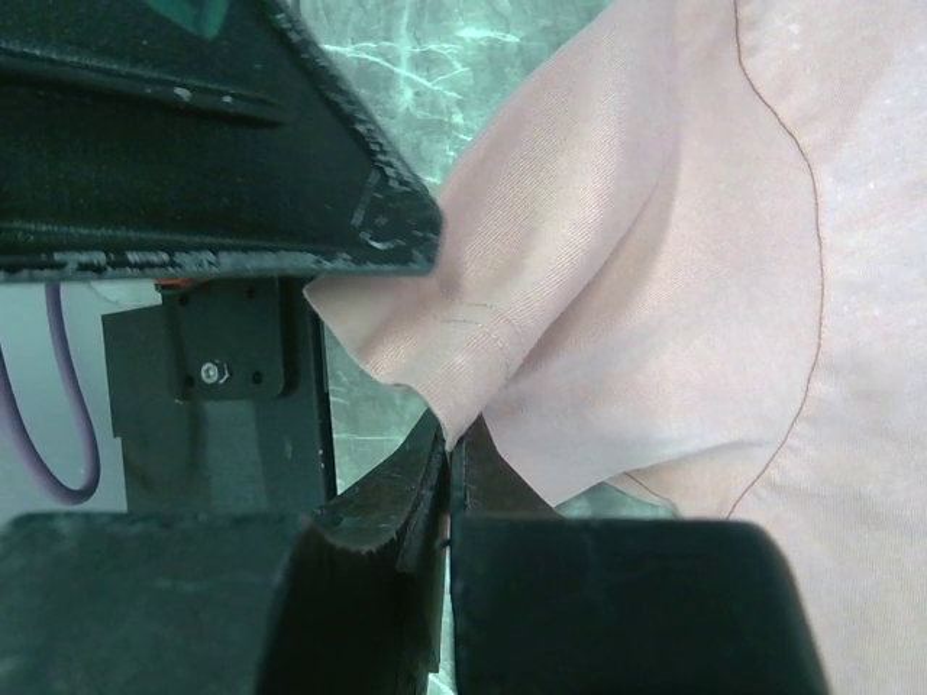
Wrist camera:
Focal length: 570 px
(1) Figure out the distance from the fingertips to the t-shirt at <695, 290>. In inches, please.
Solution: 3.9in
